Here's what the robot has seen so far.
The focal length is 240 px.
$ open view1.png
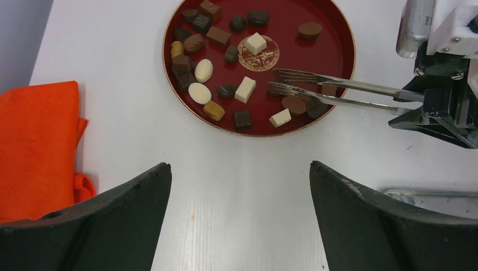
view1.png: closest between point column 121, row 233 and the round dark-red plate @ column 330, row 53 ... Point column 121, row 233
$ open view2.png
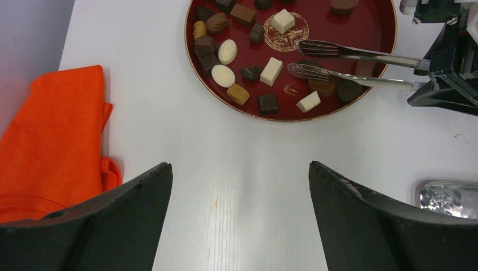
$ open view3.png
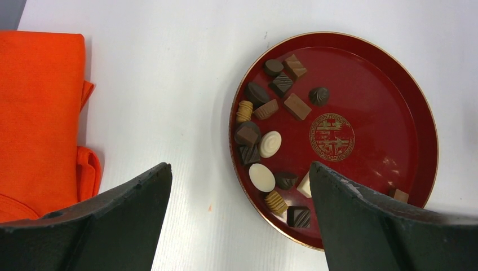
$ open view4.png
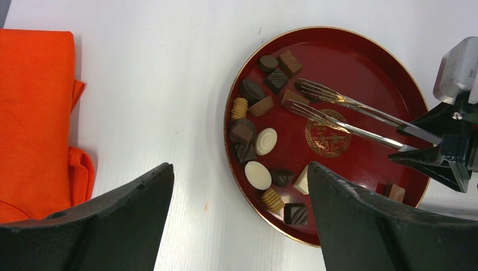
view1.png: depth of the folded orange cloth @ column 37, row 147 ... 34.1 cm
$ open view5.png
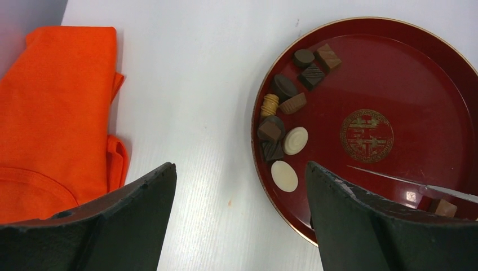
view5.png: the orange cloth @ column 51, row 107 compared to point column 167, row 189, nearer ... Point column 167, row 189
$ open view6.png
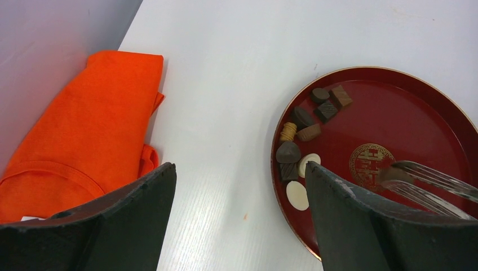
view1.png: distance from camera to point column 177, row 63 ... 36.0 cm
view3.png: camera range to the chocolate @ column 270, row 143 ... 32.6 cm
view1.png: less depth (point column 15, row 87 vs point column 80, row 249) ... Point column 80, row 249
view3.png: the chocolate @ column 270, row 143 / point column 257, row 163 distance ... 3.2 cm
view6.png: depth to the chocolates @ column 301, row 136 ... 34.8 cm
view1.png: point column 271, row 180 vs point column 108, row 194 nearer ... Point column 108, row 194
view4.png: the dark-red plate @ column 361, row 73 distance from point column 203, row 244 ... 33.3 cm
